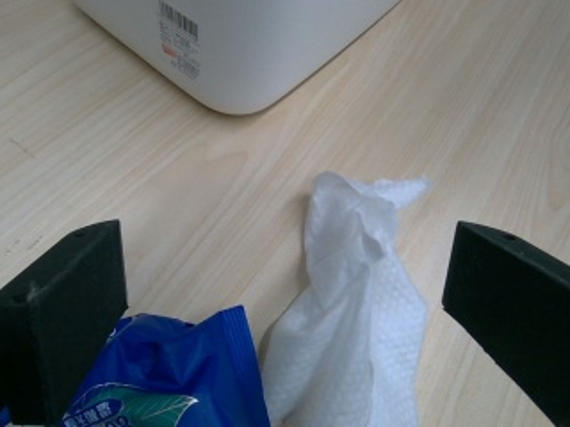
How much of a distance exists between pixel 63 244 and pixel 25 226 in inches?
4.85

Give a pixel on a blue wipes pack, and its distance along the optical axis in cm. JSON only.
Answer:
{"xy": [168, 374], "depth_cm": 11.2}

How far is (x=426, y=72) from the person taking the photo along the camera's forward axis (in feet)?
0.937

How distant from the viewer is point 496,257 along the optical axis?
0.258 ft

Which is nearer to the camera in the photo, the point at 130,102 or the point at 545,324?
the point at 545,324

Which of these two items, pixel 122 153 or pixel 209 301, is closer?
pixel 209 301

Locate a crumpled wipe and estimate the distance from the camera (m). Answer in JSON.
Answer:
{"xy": [355, 303], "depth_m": 0.170}

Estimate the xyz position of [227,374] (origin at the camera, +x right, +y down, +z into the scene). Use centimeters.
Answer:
(-1.9, 5.2, 12.3)

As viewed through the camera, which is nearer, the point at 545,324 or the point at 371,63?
the point at 545,324

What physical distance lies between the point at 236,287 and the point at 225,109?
99 millimetres

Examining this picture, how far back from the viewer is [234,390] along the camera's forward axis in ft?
0.403

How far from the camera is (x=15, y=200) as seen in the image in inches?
7.06

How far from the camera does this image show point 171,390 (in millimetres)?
108

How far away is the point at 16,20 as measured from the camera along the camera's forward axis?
0.230 meters

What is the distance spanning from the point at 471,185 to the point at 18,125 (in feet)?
0.864

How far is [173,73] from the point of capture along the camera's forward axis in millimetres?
212

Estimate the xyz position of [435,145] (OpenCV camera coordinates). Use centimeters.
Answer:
(9.5, -4.4, 25.5)

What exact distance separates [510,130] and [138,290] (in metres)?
0.259

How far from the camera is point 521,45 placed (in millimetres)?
322
